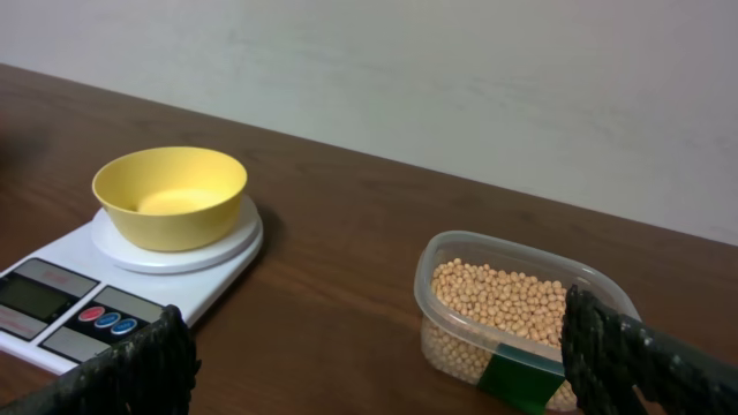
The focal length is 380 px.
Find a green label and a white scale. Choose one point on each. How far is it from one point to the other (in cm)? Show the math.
Green label: at (521, 376), depth ≈ 23.7 cm
White scale: at (90, 287), depth ≈ 28.3 cm
Gap in the image plane ≈ 31.3 cm
Depth gap = 28.3 - 23.7 = 4.6 cm
Straight-line distance = √(gap in the image plane² + depth gap²) = √(31.3² + 4.6²) = 31.6 cm
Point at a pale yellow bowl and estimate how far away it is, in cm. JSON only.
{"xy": [167, 189], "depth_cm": 36.3}
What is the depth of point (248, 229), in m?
0.351
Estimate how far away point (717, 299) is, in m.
0.424
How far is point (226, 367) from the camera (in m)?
0.268
